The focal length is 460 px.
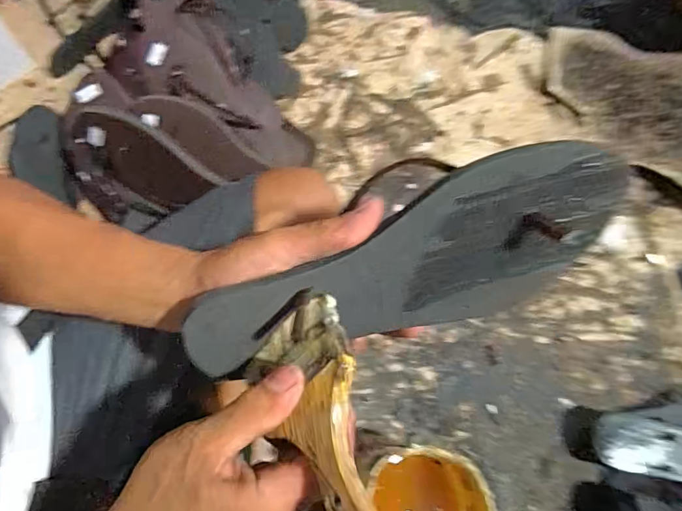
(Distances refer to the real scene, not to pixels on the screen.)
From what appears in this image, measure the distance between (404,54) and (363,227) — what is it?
24.87 inches

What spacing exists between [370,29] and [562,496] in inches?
29.06

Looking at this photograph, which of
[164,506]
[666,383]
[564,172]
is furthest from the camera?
[666,383]

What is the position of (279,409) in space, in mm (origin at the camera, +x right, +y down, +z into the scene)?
(-33, 80, 230)

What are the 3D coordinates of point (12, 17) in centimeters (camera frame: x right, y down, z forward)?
(-49.9, -35.7, 68.9)

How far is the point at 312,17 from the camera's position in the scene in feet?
2.61

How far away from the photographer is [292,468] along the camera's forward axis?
22.0 cm

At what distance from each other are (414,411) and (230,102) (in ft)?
1.50

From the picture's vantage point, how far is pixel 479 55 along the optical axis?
80.7 cm

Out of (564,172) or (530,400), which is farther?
(530,400)

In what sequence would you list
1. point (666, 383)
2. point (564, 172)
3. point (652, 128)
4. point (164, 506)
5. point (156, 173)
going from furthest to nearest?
point (652, 128), point (666, 383), point (156, 173), point (564, 172), point (164, 506)

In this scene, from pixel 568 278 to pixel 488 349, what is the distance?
16.7cm

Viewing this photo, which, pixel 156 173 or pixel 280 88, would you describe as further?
pixel 280 88

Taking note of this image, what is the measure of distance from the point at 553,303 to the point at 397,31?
1.628 ft

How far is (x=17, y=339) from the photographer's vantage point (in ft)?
1.19

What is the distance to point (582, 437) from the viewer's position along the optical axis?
59.7 cm

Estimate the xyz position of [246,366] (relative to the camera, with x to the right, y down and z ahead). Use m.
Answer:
(-0.060, 0.070, 0.277)

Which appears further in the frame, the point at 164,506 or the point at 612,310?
the point at 612,310

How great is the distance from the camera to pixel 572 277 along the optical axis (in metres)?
0.69

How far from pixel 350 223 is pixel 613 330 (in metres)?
0.57

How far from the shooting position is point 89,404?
369 millimetres

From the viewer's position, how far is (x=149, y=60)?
1.925 feet

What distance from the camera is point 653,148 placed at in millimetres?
769
